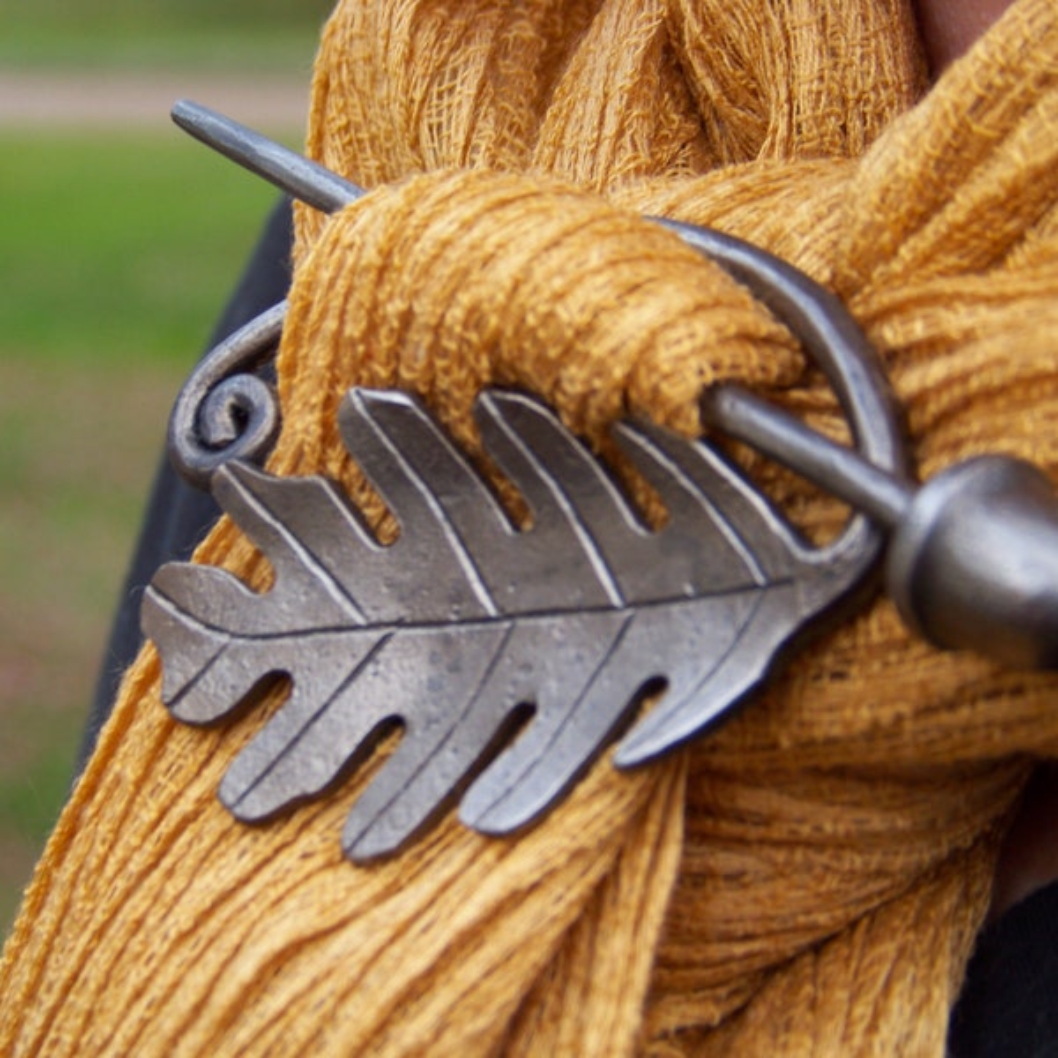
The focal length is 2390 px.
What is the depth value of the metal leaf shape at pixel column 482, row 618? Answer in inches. I'd estimate 9 inches.
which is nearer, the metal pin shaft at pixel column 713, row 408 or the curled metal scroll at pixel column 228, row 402 That's the metal pin shaft.
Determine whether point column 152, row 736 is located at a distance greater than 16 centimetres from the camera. yes
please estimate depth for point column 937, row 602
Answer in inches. Close to 8 inches.
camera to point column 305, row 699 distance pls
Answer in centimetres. It's roughly 24 centimetres from the lens.
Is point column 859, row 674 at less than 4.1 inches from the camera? no
